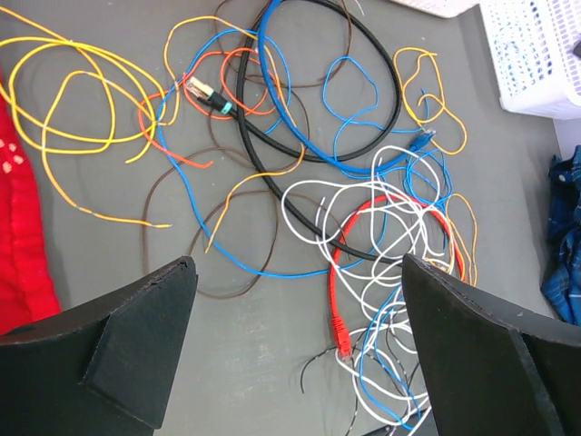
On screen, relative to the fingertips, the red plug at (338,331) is lower.
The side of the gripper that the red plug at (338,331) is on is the right.
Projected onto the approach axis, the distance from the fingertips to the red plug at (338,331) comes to 5.5 cm.
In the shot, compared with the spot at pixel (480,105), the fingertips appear lower.
